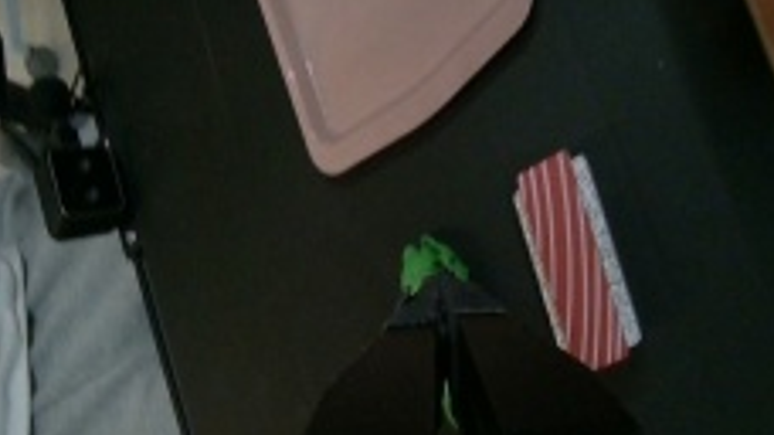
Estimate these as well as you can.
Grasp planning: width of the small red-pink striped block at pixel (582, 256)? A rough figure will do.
4cm
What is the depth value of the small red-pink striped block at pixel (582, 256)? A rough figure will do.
24cm
